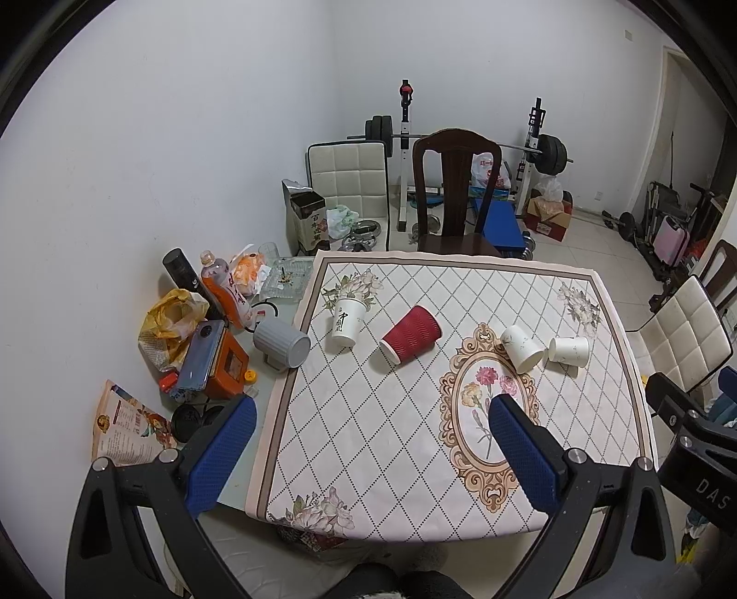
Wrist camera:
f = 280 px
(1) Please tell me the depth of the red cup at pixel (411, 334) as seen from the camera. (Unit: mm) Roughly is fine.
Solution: 548 millimeters
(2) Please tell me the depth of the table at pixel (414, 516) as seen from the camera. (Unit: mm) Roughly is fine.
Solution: 389 millimeters
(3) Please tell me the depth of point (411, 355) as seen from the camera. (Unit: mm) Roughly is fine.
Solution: 562 millimeters
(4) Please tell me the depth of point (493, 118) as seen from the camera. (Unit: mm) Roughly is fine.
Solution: 1709 millimeters
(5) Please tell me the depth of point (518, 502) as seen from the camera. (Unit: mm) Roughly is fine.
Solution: 374 millimeters
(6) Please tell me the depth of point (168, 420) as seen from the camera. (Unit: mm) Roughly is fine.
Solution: 487 millimeters
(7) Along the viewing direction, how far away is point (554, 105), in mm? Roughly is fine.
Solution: 1459 millimeters
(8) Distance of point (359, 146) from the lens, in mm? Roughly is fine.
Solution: 1229 millimeters
